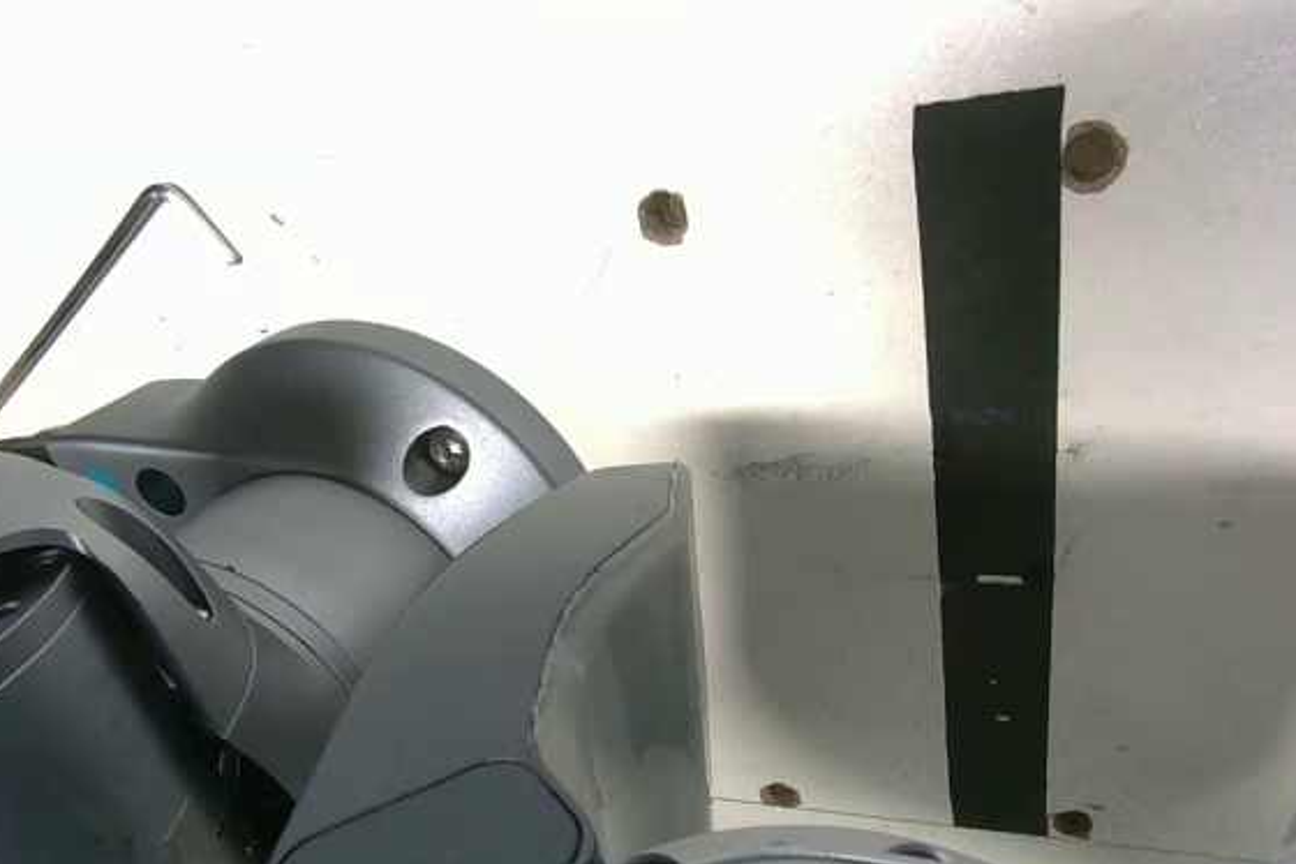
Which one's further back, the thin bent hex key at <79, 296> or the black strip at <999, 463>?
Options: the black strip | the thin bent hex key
the thin bent hex key
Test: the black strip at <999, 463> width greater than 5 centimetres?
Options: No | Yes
No
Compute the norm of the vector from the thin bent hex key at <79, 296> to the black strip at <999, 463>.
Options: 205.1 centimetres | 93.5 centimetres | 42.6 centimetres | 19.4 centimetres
19.4 centimetres
